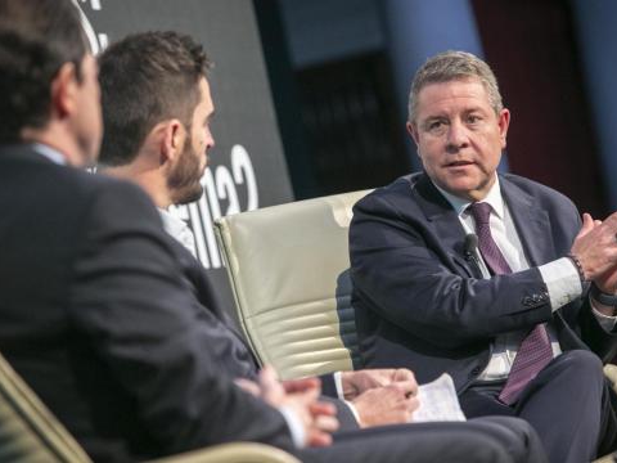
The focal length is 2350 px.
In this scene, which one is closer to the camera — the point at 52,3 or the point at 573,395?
the point at 52,3

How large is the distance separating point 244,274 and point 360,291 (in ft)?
1.43

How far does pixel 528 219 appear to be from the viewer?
19.6 feet

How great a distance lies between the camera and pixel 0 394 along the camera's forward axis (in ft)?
8.63

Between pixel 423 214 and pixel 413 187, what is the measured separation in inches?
7.6

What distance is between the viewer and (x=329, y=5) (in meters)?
17.0

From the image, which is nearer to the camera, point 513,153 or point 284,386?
point 284,386

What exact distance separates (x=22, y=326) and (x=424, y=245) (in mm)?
3002

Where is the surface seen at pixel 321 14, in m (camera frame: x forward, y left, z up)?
(17.08, -0.10, 1.57)

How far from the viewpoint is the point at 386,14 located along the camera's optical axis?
408 inches

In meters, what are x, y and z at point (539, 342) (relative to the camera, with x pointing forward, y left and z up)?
(5.63, -0.55, -0.27)

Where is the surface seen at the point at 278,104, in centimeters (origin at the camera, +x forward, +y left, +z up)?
(1239, 16, 67)

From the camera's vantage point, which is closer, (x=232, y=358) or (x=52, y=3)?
(x=52, y=3)

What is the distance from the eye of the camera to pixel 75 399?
2.94 metres

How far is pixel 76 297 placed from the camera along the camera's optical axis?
2.80m

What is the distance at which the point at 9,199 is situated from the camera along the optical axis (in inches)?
115

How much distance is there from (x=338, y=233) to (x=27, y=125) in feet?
10.6

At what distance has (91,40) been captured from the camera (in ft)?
23.4

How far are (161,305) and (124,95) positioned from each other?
168 centimetres

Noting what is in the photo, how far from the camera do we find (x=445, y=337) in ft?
18.2

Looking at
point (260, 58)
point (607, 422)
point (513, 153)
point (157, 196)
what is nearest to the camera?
point (157, 196)

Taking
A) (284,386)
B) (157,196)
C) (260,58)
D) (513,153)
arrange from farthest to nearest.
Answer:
(513,153)
(260,58)
(157,196)
(284,386)

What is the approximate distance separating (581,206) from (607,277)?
9554 millimetres
